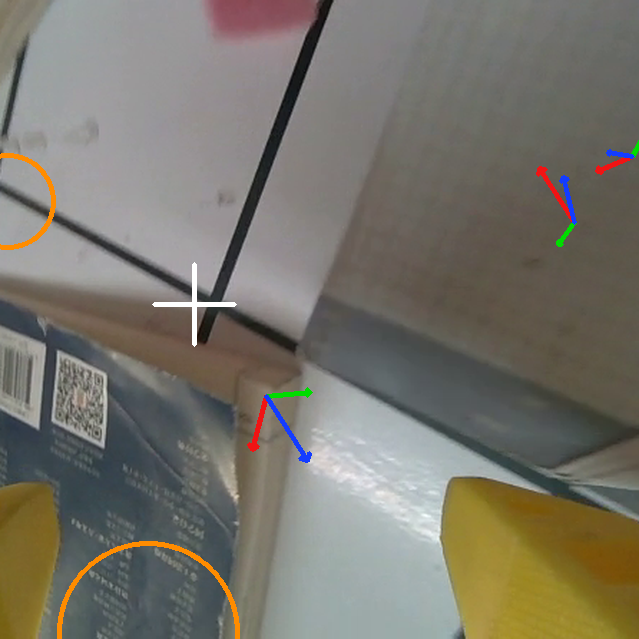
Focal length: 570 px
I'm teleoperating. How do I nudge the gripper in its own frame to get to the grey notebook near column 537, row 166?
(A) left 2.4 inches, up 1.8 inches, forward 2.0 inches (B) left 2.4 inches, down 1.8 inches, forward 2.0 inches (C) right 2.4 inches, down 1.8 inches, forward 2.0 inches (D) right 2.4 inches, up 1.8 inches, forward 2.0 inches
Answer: D
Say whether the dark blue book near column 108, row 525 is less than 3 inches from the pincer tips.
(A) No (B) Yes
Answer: A
